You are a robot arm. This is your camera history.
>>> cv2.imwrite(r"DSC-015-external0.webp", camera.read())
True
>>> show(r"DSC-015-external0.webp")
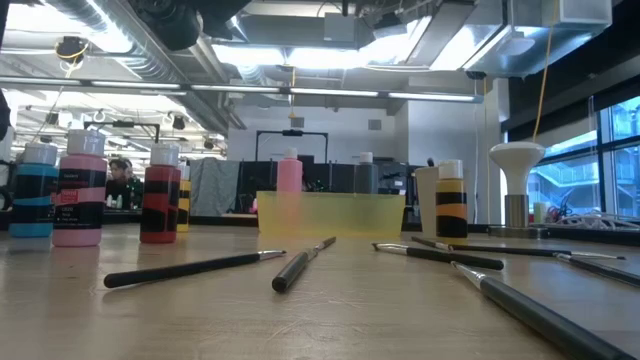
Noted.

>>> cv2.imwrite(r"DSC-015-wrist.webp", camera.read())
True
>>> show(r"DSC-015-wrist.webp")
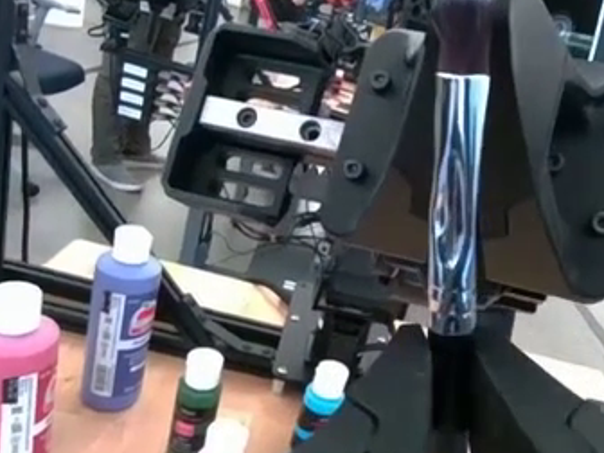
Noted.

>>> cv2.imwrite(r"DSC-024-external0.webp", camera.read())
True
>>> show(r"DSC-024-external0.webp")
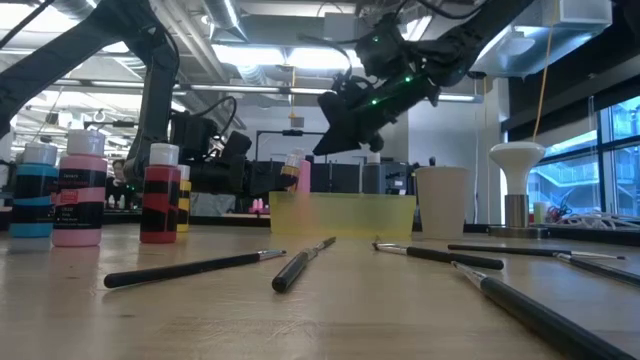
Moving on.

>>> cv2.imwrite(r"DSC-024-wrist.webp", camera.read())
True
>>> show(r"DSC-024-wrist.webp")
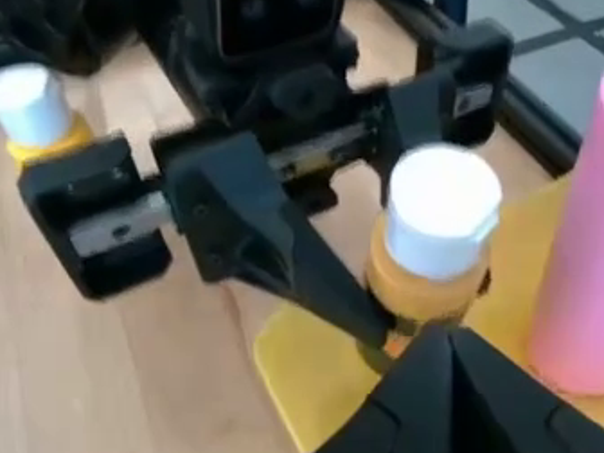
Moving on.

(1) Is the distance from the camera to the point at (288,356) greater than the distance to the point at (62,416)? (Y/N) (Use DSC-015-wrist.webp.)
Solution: Y
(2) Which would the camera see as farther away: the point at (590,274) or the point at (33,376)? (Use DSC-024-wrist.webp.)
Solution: the point at (33,376)
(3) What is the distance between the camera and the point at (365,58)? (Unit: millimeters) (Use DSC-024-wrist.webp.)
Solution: 419 millimeters
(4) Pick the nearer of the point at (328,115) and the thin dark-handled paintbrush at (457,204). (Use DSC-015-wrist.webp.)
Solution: the thin dark-handled paintbrush at (457,204)
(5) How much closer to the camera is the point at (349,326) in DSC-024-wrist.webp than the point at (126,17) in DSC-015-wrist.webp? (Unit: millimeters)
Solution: 1745 millimeters
